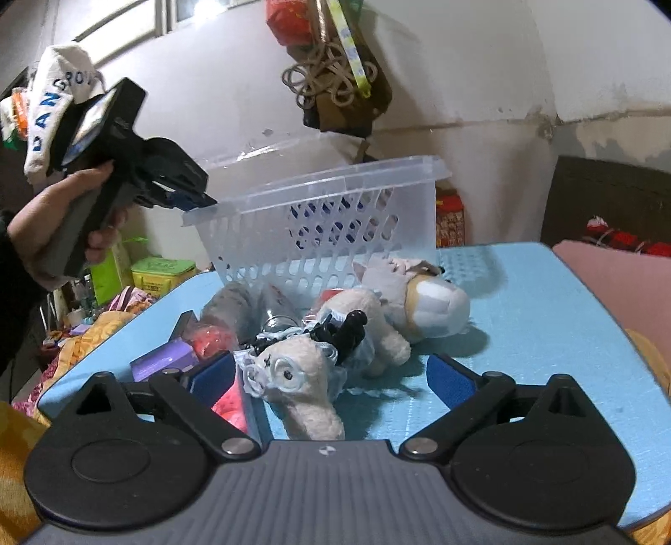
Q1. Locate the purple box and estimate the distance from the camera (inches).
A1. (164, 360), 8 inches

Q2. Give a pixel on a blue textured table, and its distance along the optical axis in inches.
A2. (545, 302), 9 inches

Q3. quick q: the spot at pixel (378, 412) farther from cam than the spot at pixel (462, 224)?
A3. No

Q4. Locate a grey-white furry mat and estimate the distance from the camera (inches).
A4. The camera can't see the grey-white furry mat from here.

